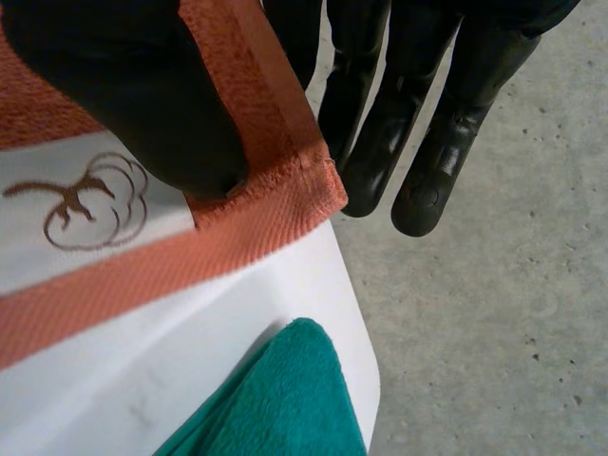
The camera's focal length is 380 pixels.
Prompt: I need to know: is the point at (87, 415) nearer the camera than the point at (495, 400) is? (Y/N)
Response: Y

Prompt: Which is farther away in this picture, the point at (117, 367) or the point at (361, 269)?
Response: the point at (361, 269)

Prompt: The point at (546, 442): less than 9 inches from camera? (Y/N)
Response: N

Prompt: Please report the distance between the lens and the point at (486, 180). (in inches) Roughly is fine.
Response: approx. 18 inches

Prompt: Along the viewing direction, how far away is the point at (531, 120) in inches? Roughly is fine.
Response: approx. 17 inches

Prompt: How far are the point at (546, 442) and the point at (495, 400) from each other in inches? Roughly is fine.
Response: approx. 3 inches

Prompt: How far are the point at (117, 367) and the point at (486, 180) from each other in inches? Roughly is fine.
Response: approx. 17 inches

